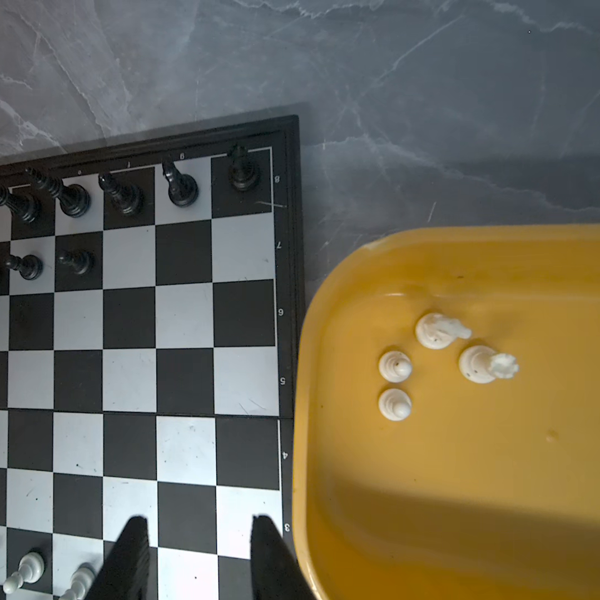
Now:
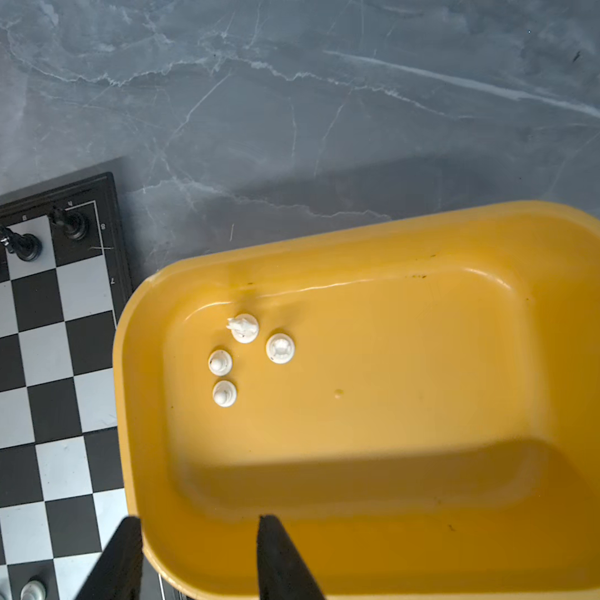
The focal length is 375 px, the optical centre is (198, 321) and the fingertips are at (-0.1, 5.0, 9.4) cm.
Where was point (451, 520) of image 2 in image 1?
out of view
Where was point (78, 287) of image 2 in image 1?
[234, 246]
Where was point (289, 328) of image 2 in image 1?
[496, 342]
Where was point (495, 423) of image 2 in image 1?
out of view
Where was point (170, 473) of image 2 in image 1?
[314, 483]
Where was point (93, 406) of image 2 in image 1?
[232, 386]
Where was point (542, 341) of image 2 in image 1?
out of view
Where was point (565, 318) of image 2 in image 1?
out of view
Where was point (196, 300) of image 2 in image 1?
[384, 285]
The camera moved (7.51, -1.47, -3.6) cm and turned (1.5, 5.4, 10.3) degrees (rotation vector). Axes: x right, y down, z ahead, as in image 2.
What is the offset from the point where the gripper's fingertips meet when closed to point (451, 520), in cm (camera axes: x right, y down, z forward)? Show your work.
In image 1: out of view, so can't triangulate
Estimated depth ~ 21.3 cm
Right of the camera ~ 14.4 cm
Down from the camera ~ 10.6 cm
Offset = (right, down, depth) - fingertips = (14.4, 10.6, 21.3) - (-0.1, 5.0, 9.4) = (14.5, 5.6, 11.9) cm
Is that point where the fingertips would close? no
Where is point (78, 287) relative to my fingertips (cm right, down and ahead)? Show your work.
In image 1: (234, 246)
Lens distortion: small
With the camera's turn undone = (234, 246) rotated by (-1.5, -5.4, -10.3) degrees = (186, 254)
Parallax in x = 186 - 78 = 108 px
Pixels from centre = 186 - 198 = -12 px
Depth = (focal length * move right - pixels from centre * move ahead) / parallax = (375 * 7.51 - (-12) * (-3.6)) / 108 = (2816.25 - 43.2) / 108 = 2773.05 / 108 = 25.7 cm
Right of the camera = (x - centre x) * depth / focal length = (78 - 198) * 25.7 / 375 = -8.2 cm
Down from the camera = (y - centre y) * depth / focal length = (287 - 321) * 25.7 / 375 = -2.3 cm
Offset = (right, down, depth) - fingertips = (-8.2, -2.3, 25.7) - (-0.1, 5.0, 9.4) = (-8.1, -7.3, 16.3) cm
Is that point where the fingertips would close? no
